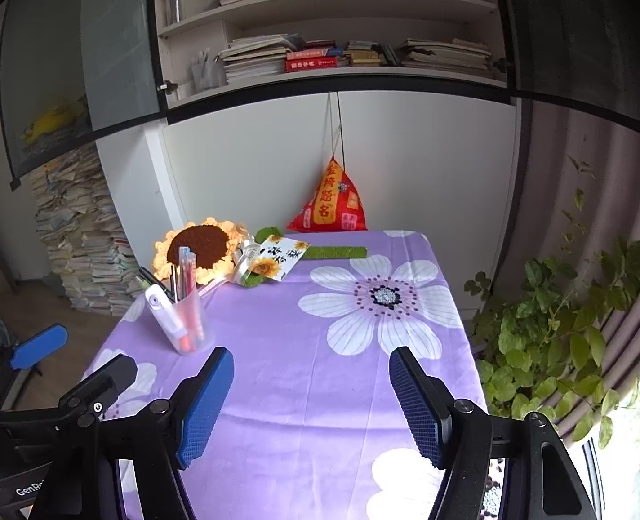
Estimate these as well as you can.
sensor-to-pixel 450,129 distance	63.7 centimetres
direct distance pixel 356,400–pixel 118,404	32.3 centimetres
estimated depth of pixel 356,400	28.0 centimetres
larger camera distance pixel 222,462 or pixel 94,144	pixel 94,144
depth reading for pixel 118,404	26.9 centimetres
